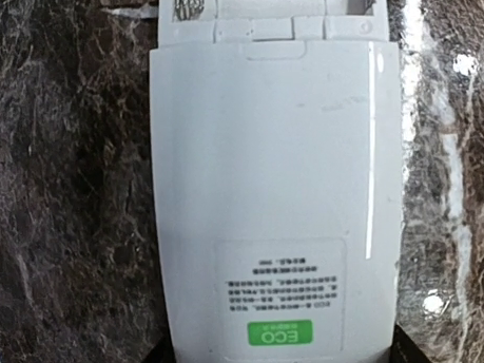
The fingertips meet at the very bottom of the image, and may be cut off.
Question: How distant is the spring seen at (190, 3) from the gripper fingertips? Roughly is fine. Tell me briefly.
Answer: Close to 4 inches.

